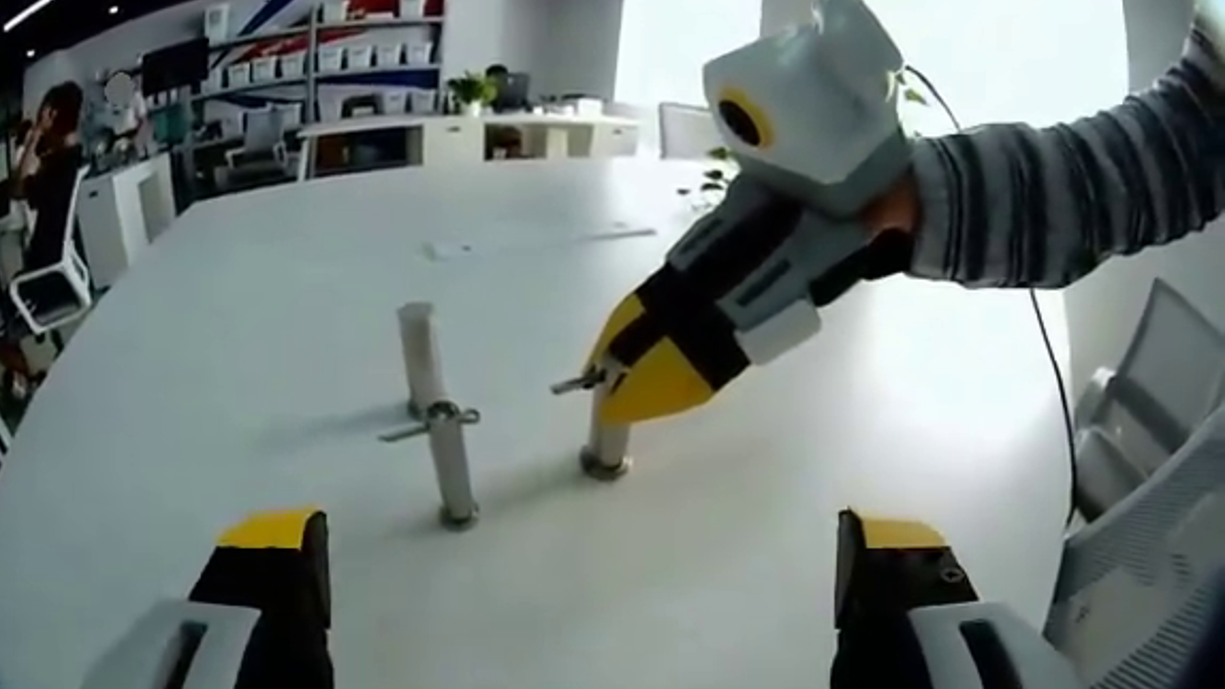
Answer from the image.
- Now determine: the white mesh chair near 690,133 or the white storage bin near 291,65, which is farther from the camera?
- The more distant is the white storage bin.
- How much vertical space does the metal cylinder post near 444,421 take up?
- It's 63 millimetres tall.
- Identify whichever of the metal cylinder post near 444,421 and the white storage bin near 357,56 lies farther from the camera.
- the white storage bin
